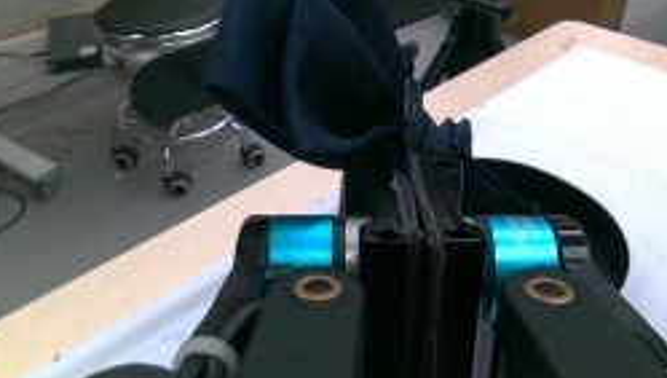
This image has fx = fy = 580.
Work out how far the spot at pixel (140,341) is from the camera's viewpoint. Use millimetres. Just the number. 339
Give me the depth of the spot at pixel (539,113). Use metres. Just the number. 0.530
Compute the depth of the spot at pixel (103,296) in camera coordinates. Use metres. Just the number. 0.384
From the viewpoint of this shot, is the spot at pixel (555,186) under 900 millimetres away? Yes.
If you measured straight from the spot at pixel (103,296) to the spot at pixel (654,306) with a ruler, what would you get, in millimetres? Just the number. 348
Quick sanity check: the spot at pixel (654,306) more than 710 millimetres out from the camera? No.
